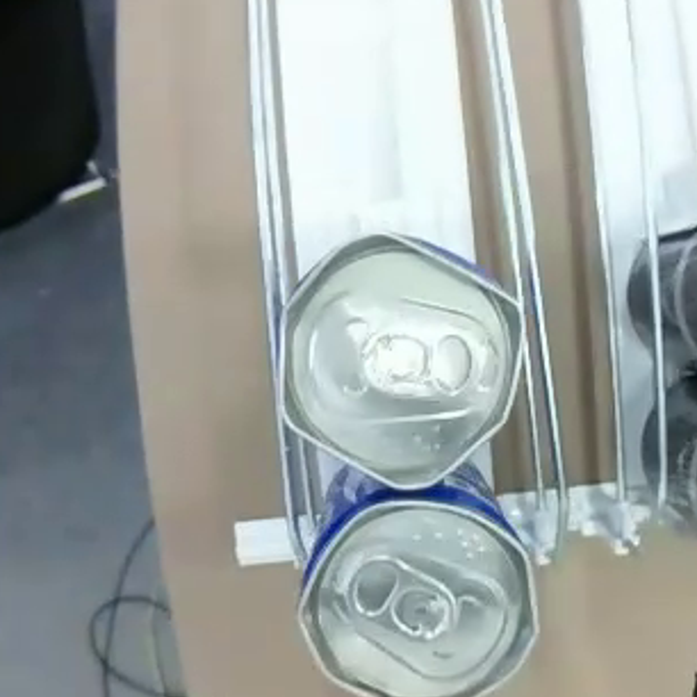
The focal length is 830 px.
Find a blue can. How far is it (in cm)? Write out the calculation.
Position in the image: (417, 600)
Edge pixels: (301, 594), (533, 590)
Apparent size = sqrt((533 - 301)**2 + (594 - 590)**2) = 232 px
Physical size ~ 5.1 cm
Distance = focal length * physical size / apparent size = 830 * 5.1 / 232 = 18.2 cm
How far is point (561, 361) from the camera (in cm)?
31.2
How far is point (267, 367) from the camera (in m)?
0.309
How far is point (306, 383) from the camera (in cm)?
17.0
